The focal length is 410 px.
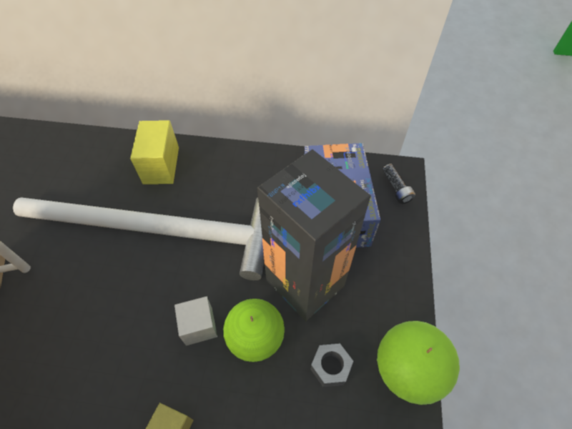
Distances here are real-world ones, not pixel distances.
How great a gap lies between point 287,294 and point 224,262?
0.320ft

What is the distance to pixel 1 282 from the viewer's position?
1.629 feet

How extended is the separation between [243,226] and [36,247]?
272mm

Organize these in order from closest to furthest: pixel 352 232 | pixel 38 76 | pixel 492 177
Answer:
pixel 352 232, pixel 38 76, pixel 492 177

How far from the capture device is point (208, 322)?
436mm

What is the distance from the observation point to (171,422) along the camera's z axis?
38.7 cm

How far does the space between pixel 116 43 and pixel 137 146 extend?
1.000 feet

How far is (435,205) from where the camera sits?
1602mm

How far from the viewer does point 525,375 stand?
125.2cm

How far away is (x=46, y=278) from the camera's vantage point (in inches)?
19.81

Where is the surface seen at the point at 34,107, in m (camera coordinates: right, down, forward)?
(-0.557, -0.237, 0.901)

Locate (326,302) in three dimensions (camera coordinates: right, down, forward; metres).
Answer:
(0.048, 0.105, 0.484)

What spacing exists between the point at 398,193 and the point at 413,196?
2.1 centimetres

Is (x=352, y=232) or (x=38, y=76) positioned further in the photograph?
(x=38, y=76)

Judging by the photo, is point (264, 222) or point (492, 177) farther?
point (492, 177)

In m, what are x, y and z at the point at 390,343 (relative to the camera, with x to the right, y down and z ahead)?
(0.103, 0.127, 0.400)

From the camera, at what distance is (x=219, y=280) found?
0.501 metres

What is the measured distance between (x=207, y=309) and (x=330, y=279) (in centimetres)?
13.8

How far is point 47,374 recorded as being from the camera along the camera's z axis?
441 millimetres

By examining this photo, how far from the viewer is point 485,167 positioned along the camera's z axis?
170.7 centimetres

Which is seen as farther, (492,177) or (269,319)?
(492,177)

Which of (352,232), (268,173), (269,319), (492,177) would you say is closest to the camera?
(352,232)

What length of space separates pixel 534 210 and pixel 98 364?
64.94 inches
